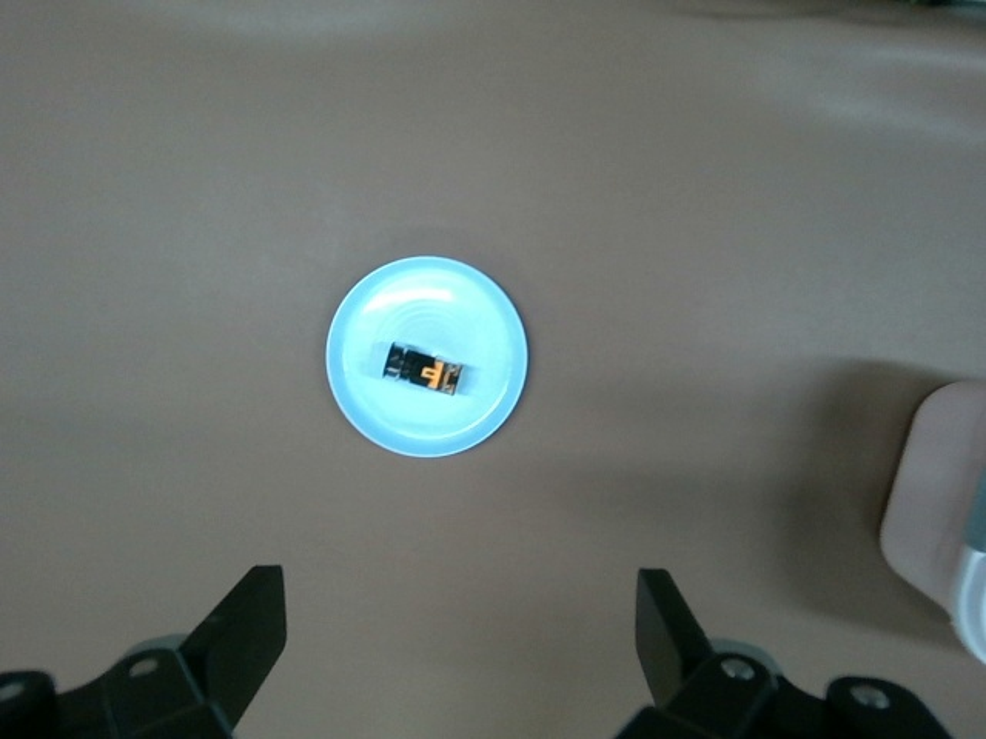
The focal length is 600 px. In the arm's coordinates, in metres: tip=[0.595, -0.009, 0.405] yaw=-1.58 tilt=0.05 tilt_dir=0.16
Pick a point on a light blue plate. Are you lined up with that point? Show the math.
Light blue plate: at (436, 307)
Where the gripper would land: (491, 425)
Error right in the image ≈ -0.050 m
Error up in the image ≈ 0.112 m
Image right, in the arm's axes = (cos(yaw), sin(yaw)) = (cos(-1.58), sin(-1.58)) = (-0.009, -1.000)
Image up, in the arm's axes = (-sin(yaw), cos(yaw)) = (1.000, -0.009)
Move = error right × image right + error up × image up = -0.050 × (-0.009, -1.000) + 0.112 × (1.000, -0.009) = (0.112, 0.049) m
Target = tip + move = (0.595, -0.009) + (0.112, 0.049) = (0.707, 0.040) m
Length of the move = √(0.112² + 0.049²) = 0.122 m
Lined up (within 0.02 m)? 0.122 ≥ 0.02, so no
